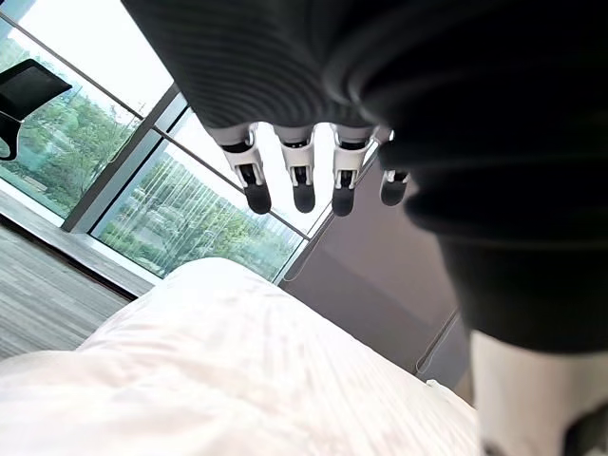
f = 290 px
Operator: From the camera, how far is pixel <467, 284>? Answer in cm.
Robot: ~6.6 centimeters.
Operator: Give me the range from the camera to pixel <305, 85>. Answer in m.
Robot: ~0.072 meters.
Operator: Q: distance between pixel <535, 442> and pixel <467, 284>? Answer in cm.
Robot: ~4.1 centimeters.
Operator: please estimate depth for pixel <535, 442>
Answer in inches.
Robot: ~2.6 inches.
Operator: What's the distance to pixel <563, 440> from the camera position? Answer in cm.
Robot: ~6.4 centimeters.
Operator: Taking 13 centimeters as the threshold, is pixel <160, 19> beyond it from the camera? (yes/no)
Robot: No.
